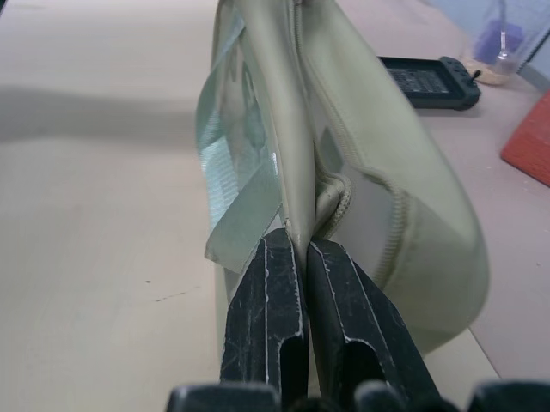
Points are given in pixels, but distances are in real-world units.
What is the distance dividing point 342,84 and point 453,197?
0.228ft

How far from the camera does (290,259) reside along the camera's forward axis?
0.08 m

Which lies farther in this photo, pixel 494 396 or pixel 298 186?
pixel 298 186

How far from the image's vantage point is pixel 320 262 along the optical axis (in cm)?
7.7

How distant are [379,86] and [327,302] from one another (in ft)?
0.34

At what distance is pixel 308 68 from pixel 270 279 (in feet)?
0.36

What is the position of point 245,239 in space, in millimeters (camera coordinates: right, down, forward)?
(-10, 14, 136)

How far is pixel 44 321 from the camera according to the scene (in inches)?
8.63

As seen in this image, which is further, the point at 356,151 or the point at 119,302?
the point at 119,302

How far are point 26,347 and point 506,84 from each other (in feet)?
2.34

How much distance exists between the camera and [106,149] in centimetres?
32.5

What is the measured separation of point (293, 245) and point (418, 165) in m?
0.06

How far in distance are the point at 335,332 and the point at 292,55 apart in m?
0.10

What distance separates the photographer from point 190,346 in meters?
0.23

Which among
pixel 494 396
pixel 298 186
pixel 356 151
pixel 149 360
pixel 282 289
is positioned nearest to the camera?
pixel 494 396

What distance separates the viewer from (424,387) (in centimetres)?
5.5

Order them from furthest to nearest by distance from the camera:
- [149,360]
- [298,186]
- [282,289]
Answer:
[149,360]
[298,186]
[282,289]

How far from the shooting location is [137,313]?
233mm

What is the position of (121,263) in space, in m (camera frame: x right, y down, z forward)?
(-0.113, 0.044, 0.255)

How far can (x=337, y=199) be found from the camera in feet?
0.33

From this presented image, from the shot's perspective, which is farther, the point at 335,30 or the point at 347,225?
the point at 335,30

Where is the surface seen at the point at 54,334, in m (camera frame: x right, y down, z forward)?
(-0.139, 0.083, 0.215)

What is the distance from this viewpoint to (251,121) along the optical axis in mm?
176
